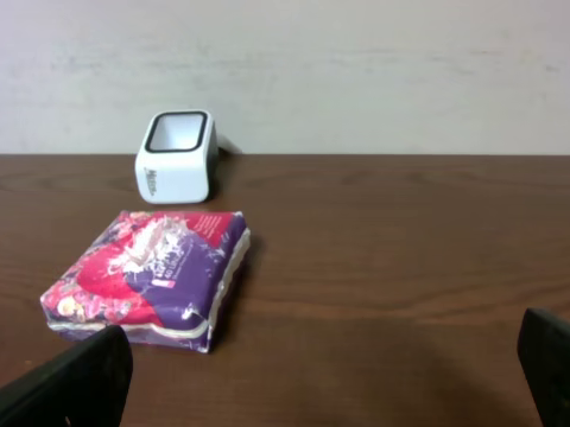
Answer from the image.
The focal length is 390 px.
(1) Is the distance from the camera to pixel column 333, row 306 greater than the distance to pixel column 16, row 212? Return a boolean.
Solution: false
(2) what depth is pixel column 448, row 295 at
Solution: 329 millimetres
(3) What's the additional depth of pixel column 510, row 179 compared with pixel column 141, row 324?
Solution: 225 millimetres
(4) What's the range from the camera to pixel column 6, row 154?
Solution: 686 millimetres
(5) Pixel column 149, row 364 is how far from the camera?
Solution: 297 millimetres
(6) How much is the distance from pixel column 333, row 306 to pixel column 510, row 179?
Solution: 341 millimetres
